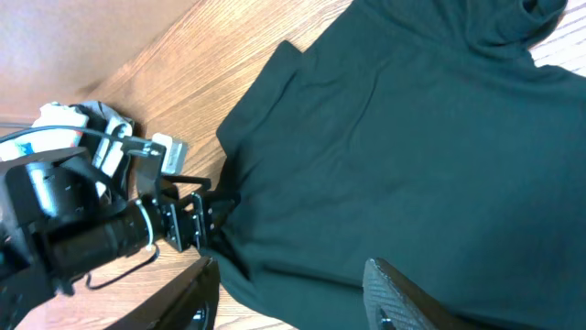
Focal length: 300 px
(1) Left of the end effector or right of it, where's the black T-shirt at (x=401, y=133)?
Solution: The black T-shirt at (x=401, y=133)? right.
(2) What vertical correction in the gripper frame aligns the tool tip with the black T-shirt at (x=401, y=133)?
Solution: Go 3.5 cm down.
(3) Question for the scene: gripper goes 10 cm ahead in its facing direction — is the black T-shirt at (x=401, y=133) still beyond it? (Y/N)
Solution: Y
